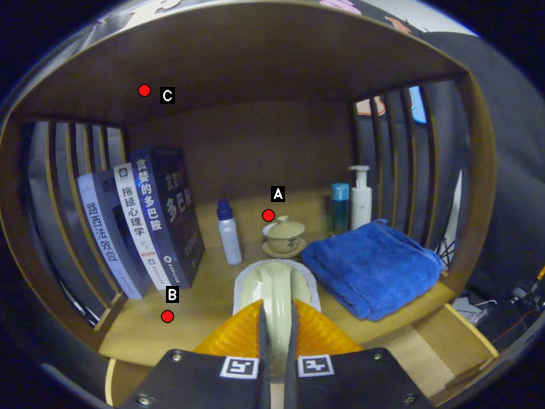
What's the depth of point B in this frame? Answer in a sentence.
Seen from the camera, point B lies at a depth of 0.241 m.
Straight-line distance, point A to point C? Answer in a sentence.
The segment joining point A and point C has a length of 0.397 m.
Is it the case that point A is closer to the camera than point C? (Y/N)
N
